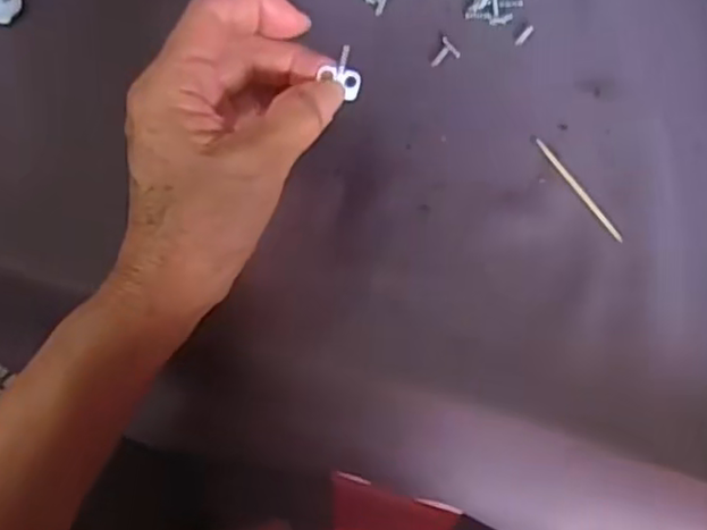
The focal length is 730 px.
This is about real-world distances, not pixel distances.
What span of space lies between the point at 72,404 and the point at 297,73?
0.163 m

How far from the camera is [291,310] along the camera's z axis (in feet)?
1.089

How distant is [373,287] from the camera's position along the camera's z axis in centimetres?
33.2

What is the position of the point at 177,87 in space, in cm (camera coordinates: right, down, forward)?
(-6.7, -6.6, 27.9)

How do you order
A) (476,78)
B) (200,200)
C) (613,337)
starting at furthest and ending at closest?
(476,78) > (613,337) > (200,200)

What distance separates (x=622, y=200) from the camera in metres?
0.354

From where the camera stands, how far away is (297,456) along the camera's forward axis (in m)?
0.367

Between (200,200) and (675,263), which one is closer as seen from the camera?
(200,200)

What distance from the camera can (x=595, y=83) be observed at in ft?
1.215

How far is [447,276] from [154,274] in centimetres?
13.3

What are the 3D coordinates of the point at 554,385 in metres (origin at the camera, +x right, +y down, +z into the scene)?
(0.088, 0.054, 0.327)

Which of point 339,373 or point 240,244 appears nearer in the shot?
point 240,244

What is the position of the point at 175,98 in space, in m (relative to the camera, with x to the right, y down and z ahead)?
(-0.068, -0.063, 0.278)

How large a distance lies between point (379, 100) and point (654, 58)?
0.446ft

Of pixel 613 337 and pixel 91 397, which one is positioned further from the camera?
pixel 613 337

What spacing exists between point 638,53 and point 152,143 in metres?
0.243

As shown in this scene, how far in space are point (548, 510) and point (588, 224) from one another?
14.0 cm

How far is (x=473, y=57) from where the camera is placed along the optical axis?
1.218ft

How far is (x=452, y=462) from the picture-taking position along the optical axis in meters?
0.350

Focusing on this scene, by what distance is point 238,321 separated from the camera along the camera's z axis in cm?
33.4

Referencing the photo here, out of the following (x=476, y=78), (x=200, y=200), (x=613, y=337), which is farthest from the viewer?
(x=476, y=78)

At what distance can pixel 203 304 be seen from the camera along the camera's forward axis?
0.940ft
